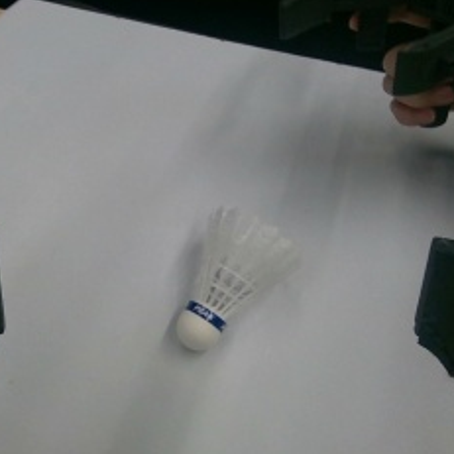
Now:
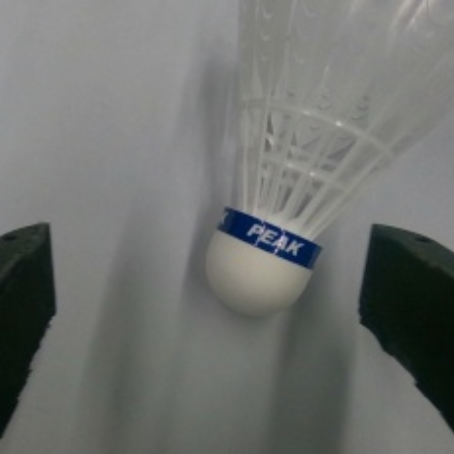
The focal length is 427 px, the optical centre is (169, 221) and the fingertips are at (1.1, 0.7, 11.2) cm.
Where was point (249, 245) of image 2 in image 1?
[196, 315]
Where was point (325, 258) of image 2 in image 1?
[228, 334]
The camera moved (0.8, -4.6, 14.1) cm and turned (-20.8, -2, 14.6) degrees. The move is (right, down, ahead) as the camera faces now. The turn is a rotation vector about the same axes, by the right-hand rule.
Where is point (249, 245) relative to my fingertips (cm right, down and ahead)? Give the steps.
Same point in image 1: (196, 315)
Lens distortion: small
With the camera's turn undone = (196, 315) rotated by (20.8, 2, -14.6) degrees = (214, 148)
Parallax in y = 148 − 245 = -97 px
Pixels from centre = 148 − 221 = -73 px
Depth = (focal length × move down − pixels from centre × move ahead) / parallax = (427 × (-4.6) − (-73) × 14.1) / (-97) = (-1964.2 − (-1029.3)) / (-97) = -934.9 / (-97) = 9.6 cm
Right of the camera = (x − centre x) × depth / focal length = (249 − 169) × 9.6 / 427 = 1.8 cm
Down from the camera = (y − centre y) × depth / focal length = (245 − 221) × 9.6 / 427 = 0.5 cm
Offset = (right, down, depth) − fingertips = (1.8, 0.5, 9.6) − (1.1, 0.7, 11.2) = (0.7, -0.2, -1.6) cm
Between the fingers? yes
